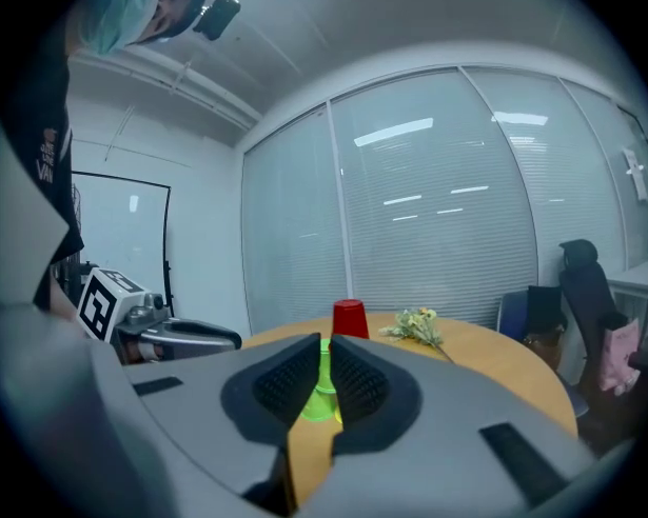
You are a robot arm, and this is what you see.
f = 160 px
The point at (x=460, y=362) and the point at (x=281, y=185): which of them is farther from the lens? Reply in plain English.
Checking the point at (x=460, y=362) against the point at (x=281, y=185), the farther from the camera turns out to be the point at (x=281, y=185).
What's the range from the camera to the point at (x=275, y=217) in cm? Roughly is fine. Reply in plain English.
In this image, the depth of the point at (x=275, y=217) is roughly 125 cm.
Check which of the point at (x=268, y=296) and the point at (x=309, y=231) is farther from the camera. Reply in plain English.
Comparing how far the point at (x=268, y=296) and the point at (x=309, y=231) are from the camera, the farther is the point at (x=268, y=296).
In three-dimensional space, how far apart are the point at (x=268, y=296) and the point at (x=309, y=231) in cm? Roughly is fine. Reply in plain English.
As the crow flies, the point at (x=268, y=296) to the point at (x=309, y=231) is 67 cm.
